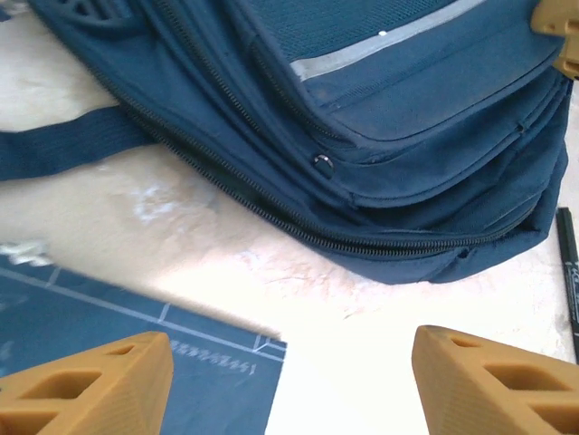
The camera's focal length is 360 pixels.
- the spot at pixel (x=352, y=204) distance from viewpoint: 0.176 meters
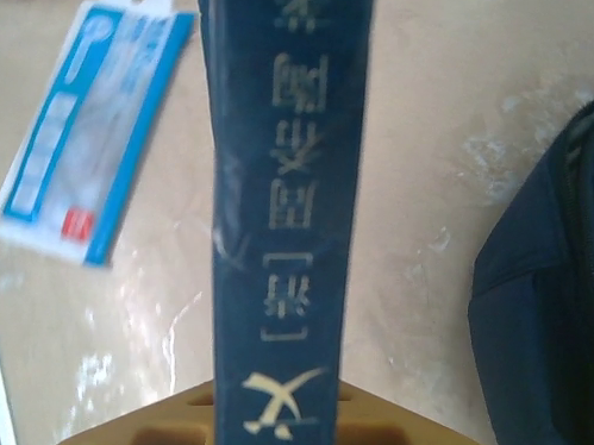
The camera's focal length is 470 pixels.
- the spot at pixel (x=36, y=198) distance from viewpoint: 0.283 meters
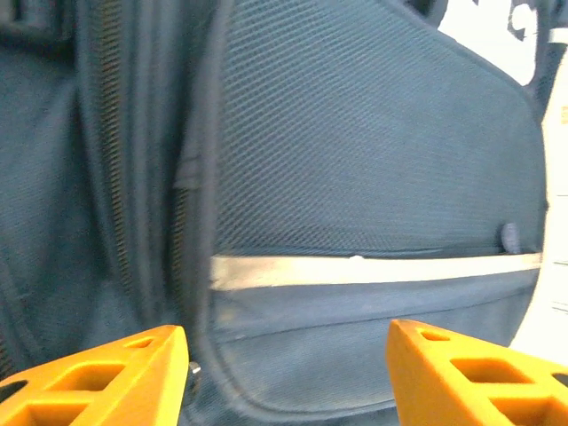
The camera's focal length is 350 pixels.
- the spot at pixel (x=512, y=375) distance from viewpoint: 0.066 meters
